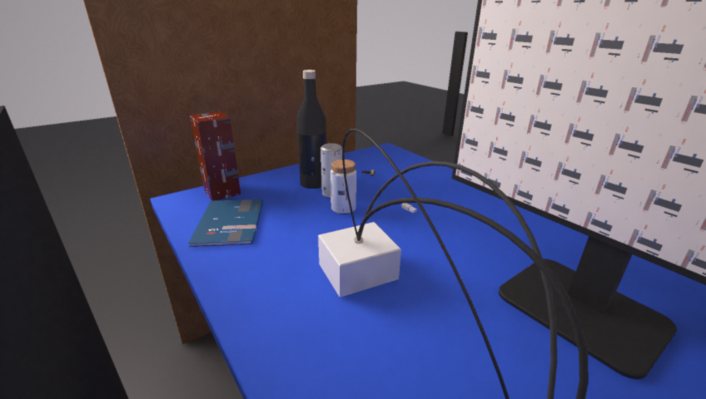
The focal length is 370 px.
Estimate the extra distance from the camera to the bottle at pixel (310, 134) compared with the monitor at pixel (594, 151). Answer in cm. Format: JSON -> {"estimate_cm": 41.0}
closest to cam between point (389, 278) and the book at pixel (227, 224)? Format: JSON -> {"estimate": "point (389, 278)"}
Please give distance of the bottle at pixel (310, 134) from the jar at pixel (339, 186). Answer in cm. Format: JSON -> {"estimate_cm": 18.0}
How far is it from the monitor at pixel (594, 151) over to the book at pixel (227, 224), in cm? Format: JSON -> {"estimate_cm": 69.7}
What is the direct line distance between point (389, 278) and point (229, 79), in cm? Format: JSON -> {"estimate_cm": 85.2}
